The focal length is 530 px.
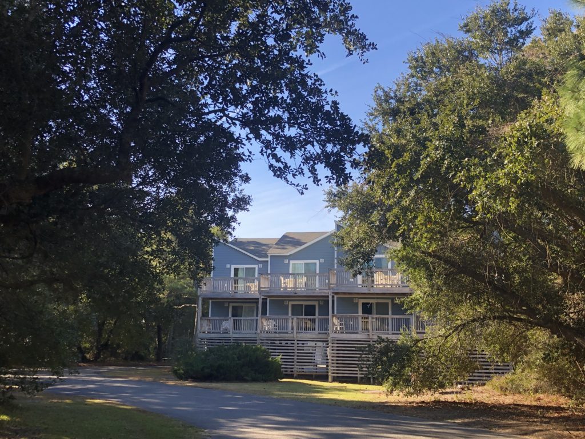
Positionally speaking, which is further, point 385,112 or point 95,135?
point 385,112

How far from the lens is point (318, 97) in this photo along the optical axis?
9.60 m

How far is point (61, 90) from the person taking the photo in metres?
7.93

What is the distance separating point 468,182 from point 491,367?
15.3 metres

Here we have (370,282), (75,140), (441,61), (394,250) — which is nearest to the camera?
(75,140)

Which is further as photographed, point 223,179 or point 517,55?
point 517,55

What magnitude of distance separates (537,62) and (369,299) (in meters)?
18.5

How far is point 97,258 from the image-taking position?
9664mm

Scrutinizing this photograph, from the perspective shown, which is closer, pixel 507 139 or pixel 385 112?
pixel 507 139

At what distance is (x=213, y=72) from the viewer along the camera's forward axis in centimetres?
982

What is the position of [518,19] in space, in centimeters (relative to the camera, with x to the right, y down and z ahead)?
(770, -681, 1819)

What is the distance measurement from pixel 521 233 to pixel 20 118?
29.9 feet

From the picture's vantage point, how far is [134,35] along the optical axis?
8.93 meters

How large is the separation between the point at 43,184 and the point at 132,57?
2.78 meters

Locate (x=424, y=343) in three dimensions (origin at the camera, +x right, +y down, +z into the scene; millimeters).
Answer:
(3794, 3564, 15305)

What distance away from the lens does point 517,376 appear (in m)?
17.6

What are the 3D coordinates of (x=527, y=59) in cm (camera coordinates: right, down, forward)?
(636, -433, 1448)

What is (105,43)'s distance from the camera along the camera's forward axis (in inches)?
350

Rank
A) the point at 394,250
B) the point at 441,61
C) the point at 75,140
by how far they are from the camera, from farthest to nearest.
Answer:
the point at 441,61 > the point at 394,250 > the point at 75,140

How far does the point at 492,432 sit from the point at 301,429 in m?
4.03

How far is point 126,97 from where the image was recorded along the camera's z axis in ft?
30.0

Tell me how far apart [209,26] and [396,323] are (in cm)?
1962

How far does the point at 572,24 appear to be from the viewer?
16766 mm
